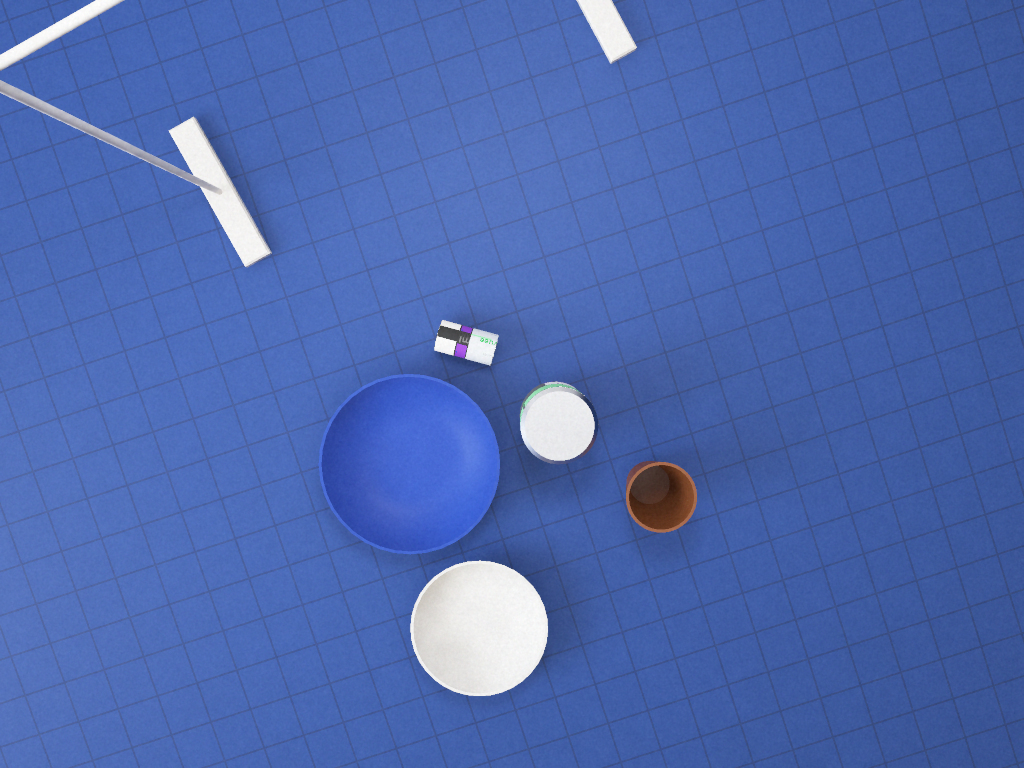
From the camera, how far is the can at (558, 423)? Answer: 35.3 inches
For this image, determine the depth of the spot at pixel (676, 178). Answer: 39.1 inches
is the bowl at (409, 464) closer than 65 inches to the camera Answer: yes
How far is it from the bowl at (409, 464) over to the battery at (466, 342)? Answer: 5.8 inches
Camera distance of the battery at (466, 342)? Answer: 38.1 inches
Give me the depth of the spot at pixel (595, 629). Answer: 40.1 inches
distance camera the spot at pixel (564, 435) Answer: 35.3 inches
Camera distance of the spot at pixel (631, 175)? Answer: 39.1 inches
